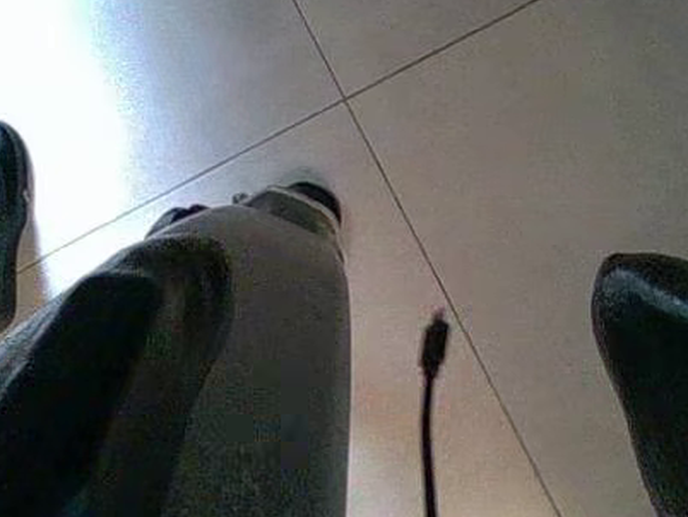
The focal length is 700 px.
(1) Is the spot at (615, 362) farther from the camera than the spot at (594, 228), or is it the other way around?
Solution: The spot at (594, 228) is further away.
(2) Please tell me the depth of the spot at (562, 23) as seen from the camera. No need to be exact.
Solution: 23 inches or so.
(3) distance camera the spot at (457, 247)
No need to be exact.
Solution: About 24 inches.
